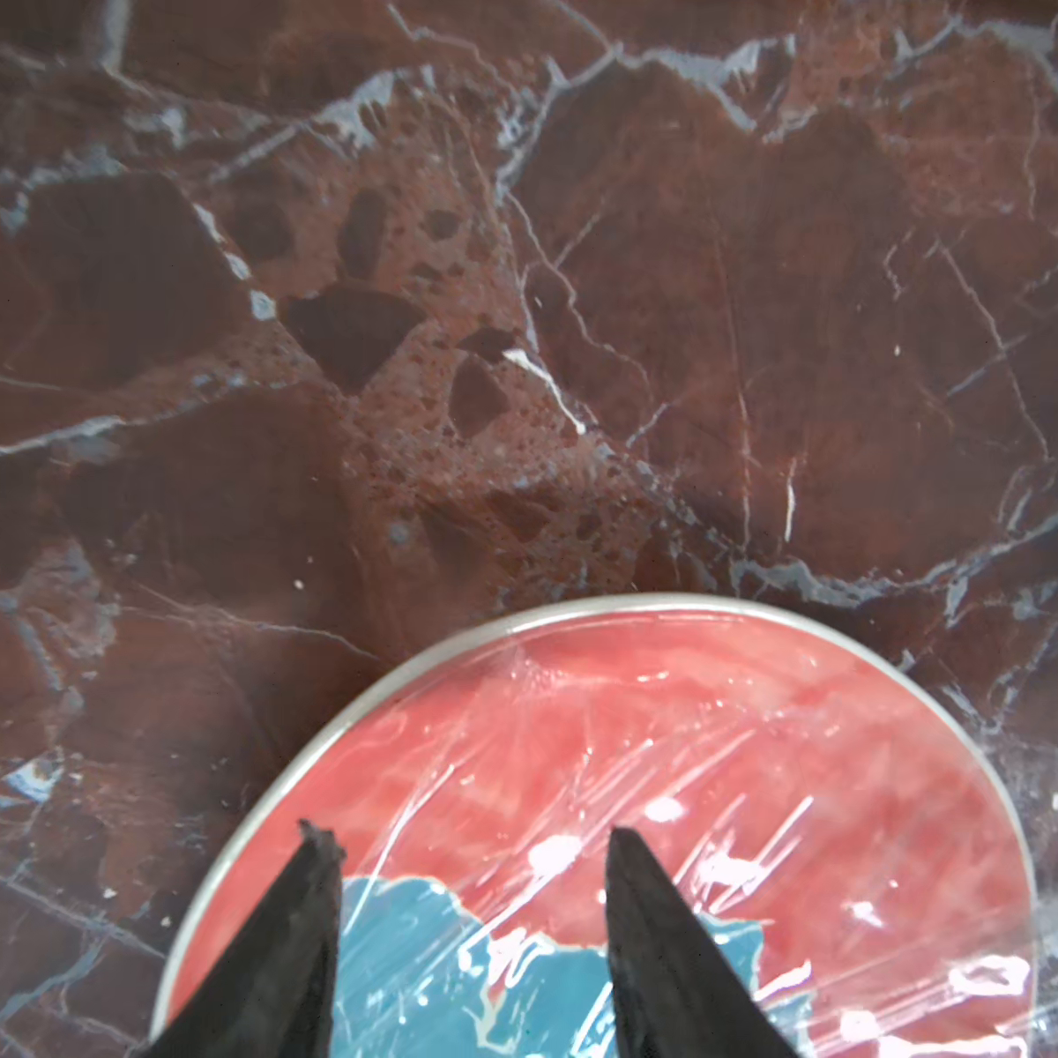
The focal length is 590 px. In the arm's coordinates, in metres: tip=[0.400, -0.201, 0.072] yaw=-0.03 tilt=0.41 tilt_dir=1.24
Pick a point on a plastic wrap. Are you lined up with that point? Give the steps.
Plastic wrap: at (925, 916)
Where the gripper would land: (449, 745)
Offset right in the picture ≈ 0.129 m
Offset up in the picture ≈ -0.053 m
Picture right, in the arm's axes = (cos(yaw), sin(yaw)) = (cos(-0.03), sin(-0.03)) = (1.000, -0.030)
Picture up, in the arm's axes = (-sin(yaw), cos(yaw)) = (0.030, 1.000)
Move = offset right × picture right + offset up × picture up = 0.129 × (1.000, -0.030) + (-0.053) × (0.030, 1.000) = (0.127, -0.057) m
Target = tip + move = (0.400, -0.201) + (0.127, -0.057) = (0.527, -0.258) m
Length of the move = √(0.127² + (-0.057)²) = 0.139 m
Lined up (within 0.02 m)? 0.139 ≥ 0.02, so no
